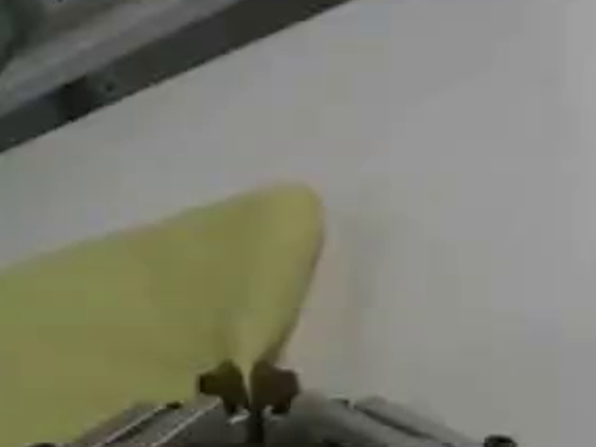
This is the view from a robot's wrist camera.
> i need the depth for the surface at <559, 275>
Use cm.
19.1
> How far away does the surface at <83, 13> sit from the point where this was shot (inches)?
41.5
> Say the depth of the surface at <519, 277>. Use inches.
7.7
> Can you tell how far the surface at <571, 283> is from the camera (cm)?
18.7
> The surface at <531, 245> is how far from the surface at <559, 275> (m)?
0.014
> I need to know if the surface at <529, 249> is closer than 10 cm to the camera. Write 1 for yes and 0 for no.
0
